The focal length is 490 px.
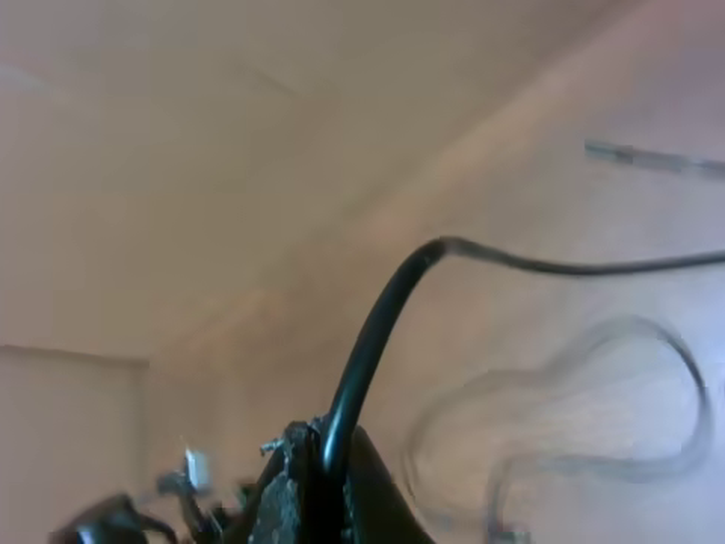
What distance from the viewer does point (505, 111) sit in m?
0.62

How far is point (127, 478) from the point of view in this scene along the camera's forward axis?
3.492ft

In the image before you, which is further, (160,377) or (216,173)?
(160,377)

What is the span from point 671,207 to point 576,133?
0.13 metres

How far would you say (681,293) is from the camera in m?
0.46

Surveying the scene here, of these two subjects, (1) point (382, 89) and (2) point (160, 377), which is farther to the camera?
(2) point (160, 377)

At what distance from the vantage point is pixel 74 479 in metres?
0.99

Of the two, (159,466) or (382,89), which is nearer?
(382,89)

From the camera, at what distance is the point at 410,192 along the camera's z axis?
2.316ft

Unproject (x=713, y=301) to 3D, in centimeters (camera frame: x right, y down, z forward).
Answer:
(31.0, 2.6, 44.5)

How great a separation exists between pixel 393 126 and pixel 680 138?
0.32 metres

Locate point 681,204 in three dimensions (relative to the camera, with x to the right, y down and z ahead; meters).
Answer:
(0.302, -0.064, 0.475)

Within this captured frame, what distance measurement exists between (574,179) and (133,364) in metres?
1.05

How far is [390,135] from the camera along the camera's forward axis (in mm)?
653

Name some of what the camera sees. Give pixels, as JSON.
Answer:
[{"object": "cable", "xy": [379, 327]}]

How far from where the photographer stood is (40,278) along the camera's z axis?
0.77m

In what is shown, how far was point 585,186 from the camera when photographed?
0.54m

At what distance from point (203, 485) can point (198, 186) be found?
0.38m
